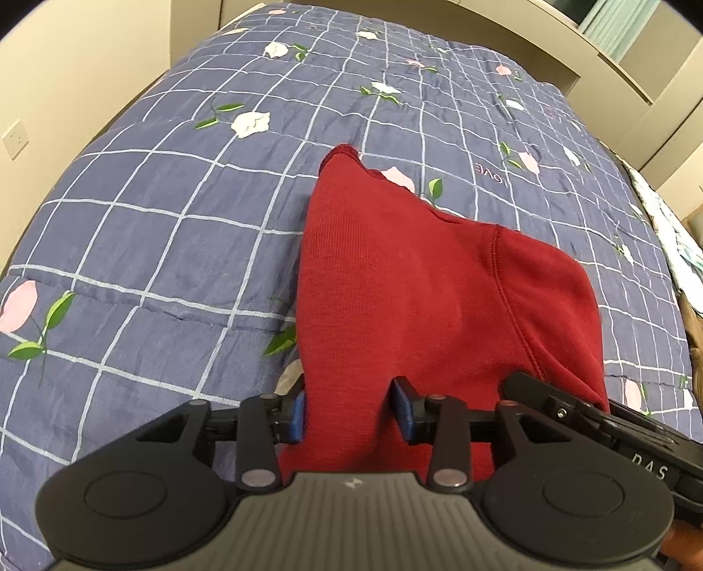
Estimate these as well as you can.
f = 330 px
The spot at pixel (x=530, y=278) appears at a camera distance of 8.4 inches.
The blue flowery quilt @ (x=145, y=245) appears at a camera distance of 8.1 inches.
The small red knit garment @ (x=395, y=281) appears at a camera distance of 6.5 inches.
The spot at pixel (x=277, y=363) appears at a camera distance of 7.9 inches.
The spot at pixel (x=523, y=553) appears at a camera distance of 1.5 inches.
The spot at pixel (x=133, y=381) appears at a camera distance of 6.4 inches.
